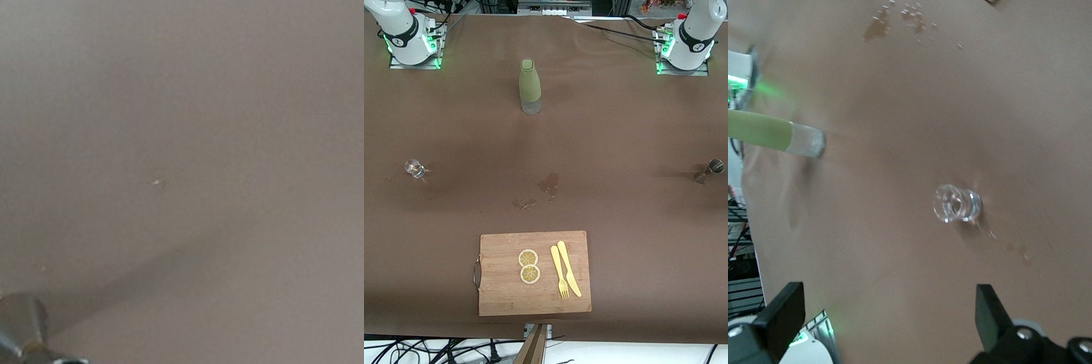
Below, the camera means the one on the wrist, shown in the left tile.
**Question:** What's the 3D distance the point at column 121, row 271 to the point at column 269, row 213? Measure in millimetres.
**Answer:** 119

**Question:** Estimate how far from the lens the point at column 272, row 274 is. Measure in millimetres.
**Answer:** 526

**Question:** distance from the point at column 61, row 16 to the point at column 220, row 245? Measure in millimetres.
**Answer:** 190

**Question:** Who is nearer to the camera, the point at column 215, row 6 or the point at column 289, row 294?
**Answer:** point at column 215, row 6

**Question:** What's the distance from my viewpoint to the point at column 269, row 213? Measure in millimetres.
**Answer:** 515

